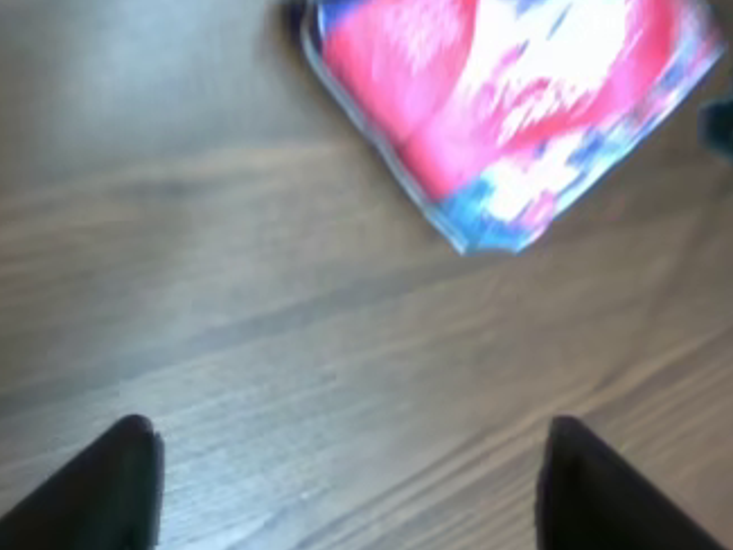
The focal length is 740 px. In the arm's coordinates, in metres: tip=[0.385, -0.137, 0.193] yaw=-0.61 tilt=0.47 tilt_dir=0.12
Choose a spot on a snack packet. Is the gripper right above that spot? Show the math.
Snack packet: at (508, 37)
Going straight down, the gripper lands at: (151, 207)
Gap right in the image ≈ 0.115 m
Gap up in the image ≈ 0.064 m
Image right, in the arm's axes = (cos(yaw), sin(yaw)) = (cos(-0.61), sin(-0.61)) = (0.820, -0.573)
Image up, in the arm's axes = (-sin(yaw), cos(yaw)) = (0.573, 0.820)
Move = gap right * image right + gap up * image up = 0.115 * (0.820, -0.573) + 0.064 * (0.573, 0.820) = (0.131, -0.013) m
Target = tip + move = (0.385, -0.137) + (0.131, -0.013) = (0.516, -0.150) m
Length of the move = sqrt(0.131^2 + (-0.013)^2) = 0.132 m
Lined up (within 0.02 m)? 0.132 >= 0.02, so no
